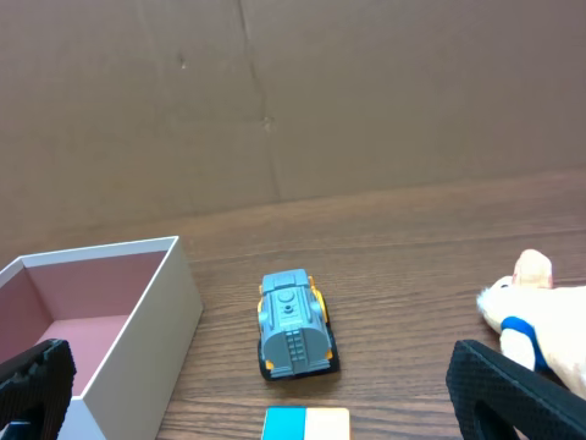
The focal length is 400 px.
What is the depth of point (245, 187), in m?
0.638
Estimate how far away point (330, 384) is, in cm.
31.2
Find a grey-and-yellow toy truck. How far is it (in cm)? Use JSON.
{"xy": [294, 323], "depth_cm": 28.5}
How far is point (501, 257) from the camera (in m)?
0.409
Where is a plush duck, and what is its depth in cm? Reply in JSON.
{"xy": [575, 336], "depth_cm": 23.7}
